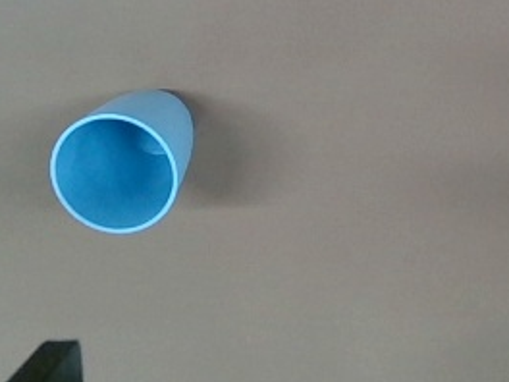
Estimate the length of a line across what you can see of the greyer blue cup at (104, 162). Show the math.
Real size ≈ 8.3 cm
Edge pixels: (51, 162), (187, 162)
Apparent size = 187 - 51 = 136 px
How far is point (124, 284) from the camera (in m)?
0.594
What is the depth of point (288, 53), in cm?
54.5
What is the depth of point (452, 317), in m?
0.603
